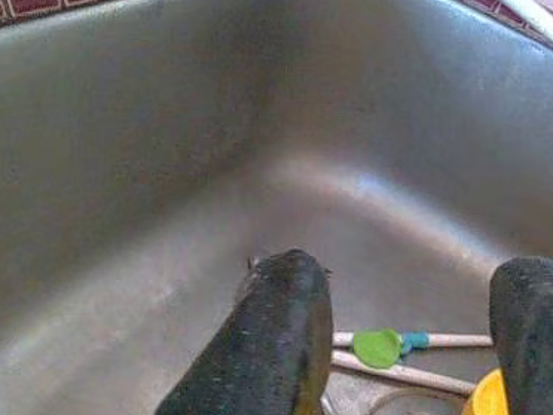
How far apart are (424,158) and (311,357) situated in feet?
0.991

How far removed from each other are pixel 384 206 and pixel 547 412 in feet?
1.029

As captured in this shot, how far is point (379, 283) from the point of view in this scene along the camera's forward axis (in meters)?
0.348

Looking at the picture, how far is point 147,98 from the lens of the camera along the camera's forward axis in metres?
0.271

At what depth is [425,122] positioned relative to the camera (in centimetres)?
34.7

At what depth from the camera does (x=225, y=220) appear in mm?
350

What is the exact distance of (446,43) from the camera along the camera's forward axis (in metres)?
0.323

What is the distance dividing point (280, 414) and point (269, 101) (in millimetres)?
295

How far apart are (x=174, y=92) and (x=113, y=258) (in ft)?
0.287

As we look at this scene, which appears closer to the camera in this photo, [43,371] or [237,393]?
[237,393]

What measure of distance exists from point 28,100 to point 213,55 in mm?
97

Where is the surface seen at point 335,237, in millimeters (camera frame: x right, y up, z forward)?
(36, -18, 366)

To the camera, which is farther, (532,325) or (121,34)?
(121,34)

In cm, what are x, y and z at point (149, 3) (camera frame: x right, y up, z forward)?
(-4.9, 7.9, 24.6)

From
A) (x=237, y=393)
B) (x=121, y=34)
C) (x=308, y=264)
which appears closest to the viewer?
(x=237, y=393)

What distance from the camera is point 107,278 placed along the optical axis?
306 millimetres

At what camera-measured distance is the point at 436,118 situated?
1.124 ft

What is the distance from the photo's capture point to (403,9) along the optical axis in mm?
325

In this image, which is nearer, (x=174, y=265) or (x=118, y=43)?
(x=118, y=43)

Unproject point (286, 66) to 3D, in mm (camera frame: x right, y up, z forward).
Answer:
(6, 78, 338)

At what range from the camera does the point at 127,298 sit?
308 mm

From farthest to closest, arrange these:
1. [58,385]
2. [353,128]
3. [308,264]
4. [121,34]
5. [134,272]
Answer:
[353,128] > [134,272] > [58,385] > [121,34] > [308,264]
